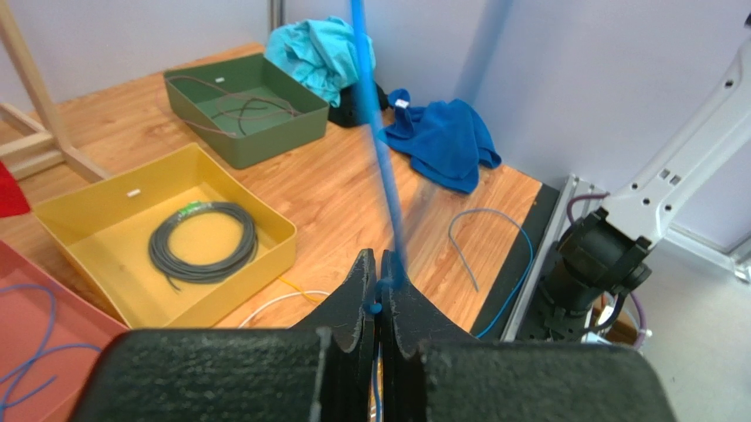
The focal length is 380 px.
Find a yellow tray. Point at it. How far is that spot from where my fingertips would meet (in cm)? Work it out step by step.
Where the fingertips would meet: pixel (378, 263), depth ≈ 14.9 cm
Yellow tray: pixel (273, 251), depth ≈ 40.3 cm
Forward = object depth − fingertip depth = 40.3 − 14.9 = 25.4 cm
Right of the fingertips ≈ -11.2 cm
Down from the fingertips ≈ 2.0 cm
Total distance = √(forward² + right² + down²) = √(25.4² + (-11.2)² + 2.0²) = 27.8 cm
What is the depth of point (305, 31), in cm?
70.8
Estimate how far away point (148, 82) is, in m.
0.680
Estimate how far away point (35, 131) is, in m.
0.510
